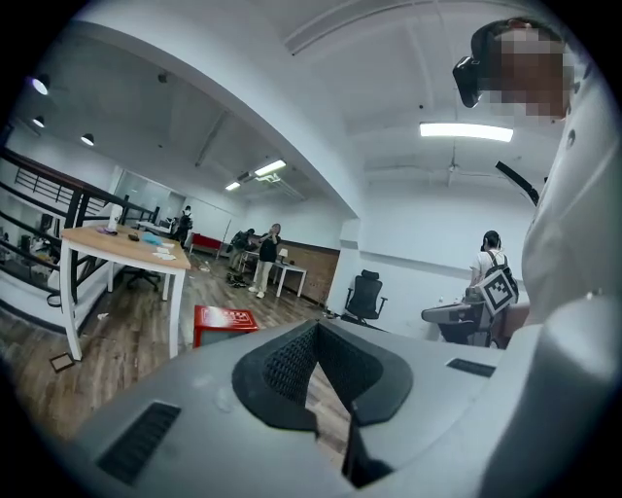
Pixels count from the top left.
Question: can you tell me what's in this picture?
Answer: a fisheye view past a grey gripper with black pads, showing a white-walled room with a wood-look floor, tables, an office chair and a few people.

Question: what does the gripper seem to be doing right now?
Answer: not clear, it isn't holding anything

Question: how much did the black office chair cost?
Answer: can't tell from the photo

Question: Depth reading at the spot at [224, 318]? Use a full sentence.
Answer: In camera coordinates, the spot at [224, 318] has a depth of 71cm.

